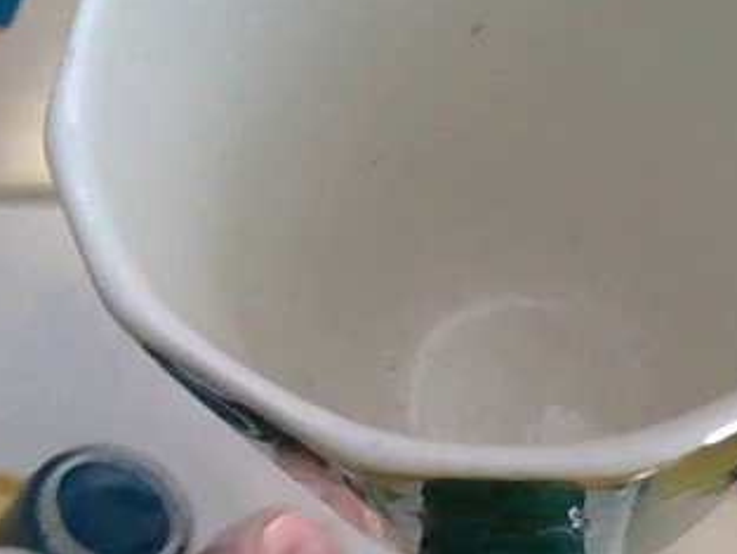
> Please tell me the depth of the surface at column 175, row 536 as seen from the camera. [millimeters] Format: JSON
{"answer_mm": 469}
> Work out whether the surface at column 702, row 324 or the surface at column 264, row 486 is the more distant one. Format: JSON
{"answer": "surface at column 264, row 486"}
> Pick the nearer of the surface at column 281, row 111 and the surface at column 71, row 137. Format: JSON
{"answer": "surface at column 71, row 137"}
> Quick one: depth of the surface at column 566, row 67, in millimeters? Format: JSON
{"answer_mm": 123}
